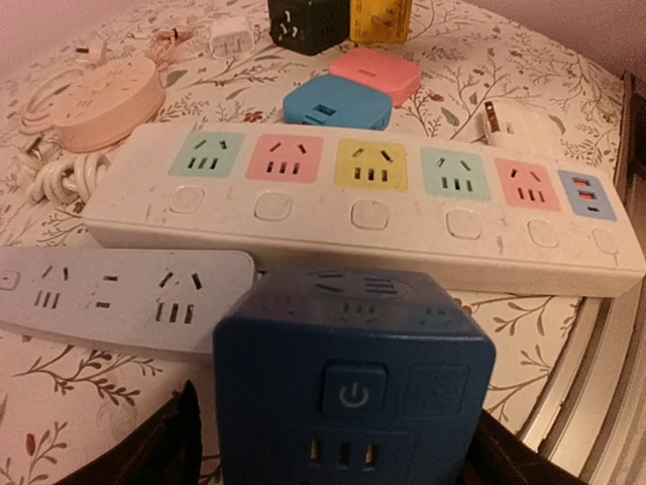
Q: I need to point straight at the dark blue cube socket seen at (x=353, y=371). How much left/right, how much up/down in mm?
A: 6 to the right, 39 up
Q: Please report the left/right offset of the grey power strip seen at (x=142, y=302) from the gripper. In mm, please.
A: 71 to the left
Q: How far forward must the end effector still travel before its fingertips draw level with the grey power strip seen at (x=142, y=302) in mm?
A: 38
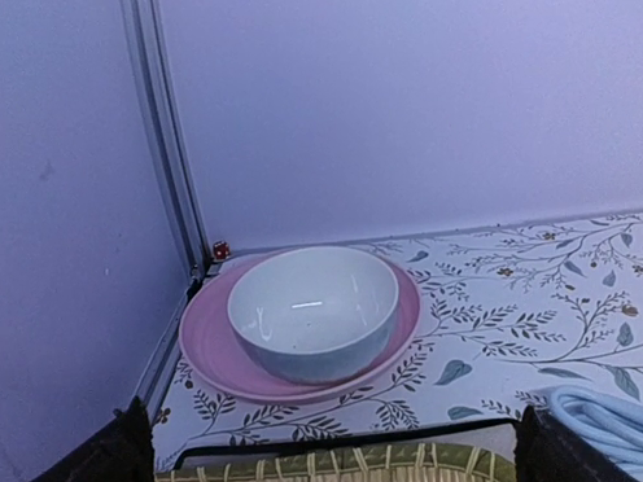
Q: Please report the left/right offset of the pink plate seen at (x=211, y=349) from the gripper. In mm, please.
A: 94 to the left
Q: How far forward must the end effector still travel before its fingertips draw level with the pink plate in mm?
A: 184
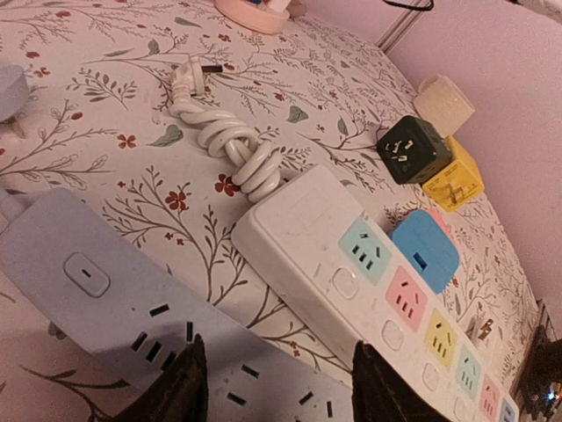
Q: Please report the left/right offset of the socket seen at (x=407, y=298) from the gripper. In mm, please.
A: 78 to the right
Q: How far forward must the end effector still travel before its fingertips draw level with the white power strip seen at (x=309, y=237) in mm?
A: 69
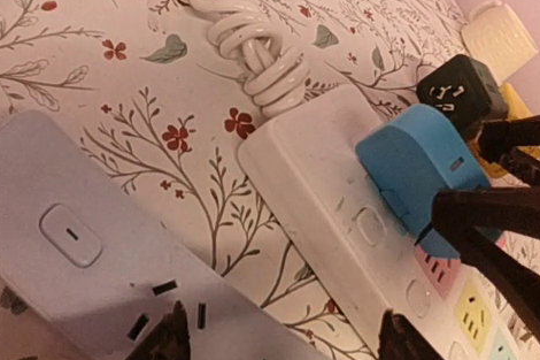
Q: Please report the left/right offset of the socket seen at (x=103, y=278) from the gripper. In mm, please.
A: 48 to the left
Q: How far forward must the end effector still travel before its fingertips draw level with the blue plug in mm?
A: 64
